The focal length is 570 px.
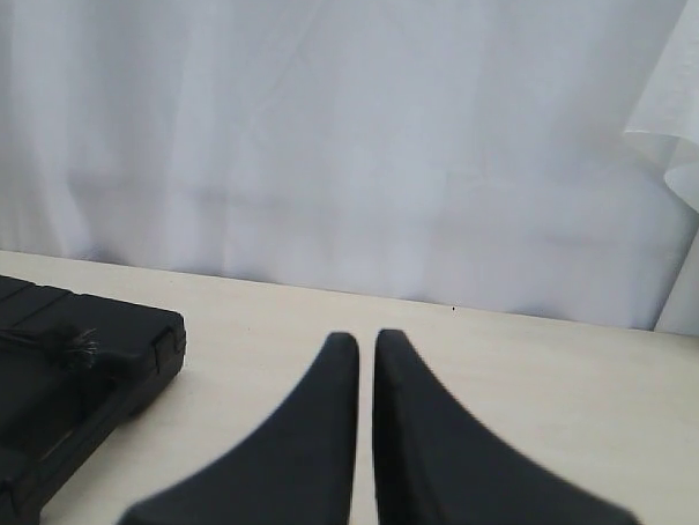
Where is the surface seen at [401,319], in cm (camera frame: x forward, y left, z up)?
(69.0, -6.3, -6.9)

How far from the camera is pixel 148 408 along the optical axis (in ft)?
1.58

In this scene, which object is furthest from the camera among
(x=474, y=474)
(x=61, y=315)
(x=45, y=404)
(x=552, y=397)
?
(x=552, y=397)

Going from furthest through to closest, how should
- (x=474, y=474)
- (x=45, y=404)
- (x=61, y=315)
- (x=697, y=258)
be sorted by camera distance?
(x=697, y=258) > (x=61, y=315) > (x=45, y=404) > (x=474, y=474)

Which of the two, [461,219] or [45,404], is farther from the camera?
[461,219]

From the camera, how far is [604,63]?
61.1 centimetres

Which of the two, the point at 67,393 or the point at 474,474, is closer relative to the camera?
the point at 474,474

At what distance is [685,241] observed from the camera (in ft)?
2.26

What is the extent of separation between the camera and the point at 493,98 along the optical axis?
633mm

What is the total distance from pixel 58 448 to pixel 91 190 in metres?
0.42

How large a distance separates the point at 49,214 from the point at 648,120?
0.71 metres

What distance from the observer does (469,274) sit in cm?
72.4

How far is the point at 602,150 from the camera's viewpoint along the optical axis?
0.65m

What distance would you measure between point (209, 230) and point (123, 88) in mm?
193

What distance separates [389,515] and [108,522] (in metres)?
0.35

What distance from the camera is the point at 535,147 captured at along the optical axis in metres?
0.65

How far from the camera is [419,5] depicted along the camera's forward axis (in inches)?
23.53

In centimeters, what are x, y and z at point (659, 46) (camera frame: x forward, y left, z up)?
(60.1, -32.8, 22.9)

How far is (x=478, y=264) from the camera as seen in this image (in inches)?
28.24

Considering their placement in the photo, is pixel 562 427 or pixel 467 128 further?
pixel 467 128

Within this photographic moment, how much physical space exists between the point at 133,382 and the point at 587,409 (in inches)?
16.45

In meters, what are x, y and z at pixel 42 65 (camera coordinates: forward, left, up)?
(0.649, 0.352, 0.226)

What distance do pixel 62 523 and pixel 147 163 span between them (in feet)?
1.43
